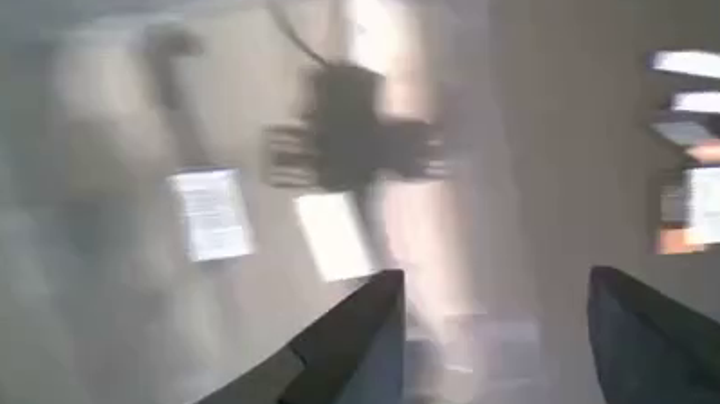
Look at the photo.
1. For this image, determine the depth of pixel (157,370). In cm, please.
32.0
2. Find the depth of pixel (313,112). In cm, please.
29.4
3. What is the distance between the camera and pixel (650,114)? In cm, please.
29.0
